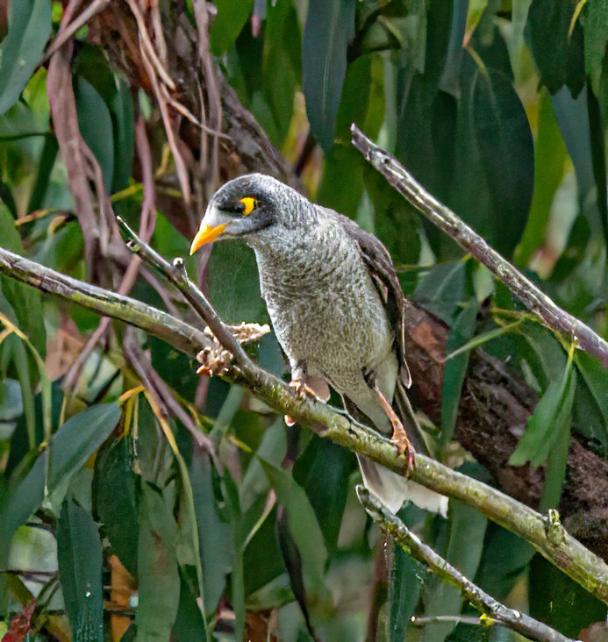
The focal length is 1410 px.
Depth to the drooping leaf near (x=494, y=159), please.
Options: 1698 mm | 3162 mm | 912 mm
912 mm
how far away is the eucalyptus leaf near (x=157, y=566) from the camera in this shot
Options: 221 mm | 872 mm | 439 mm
872 mm
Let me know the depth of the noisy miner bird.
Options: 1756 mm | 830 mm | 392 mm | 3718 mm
830 mm
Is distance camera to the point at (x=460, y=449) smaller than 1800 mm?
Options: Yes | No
Yes
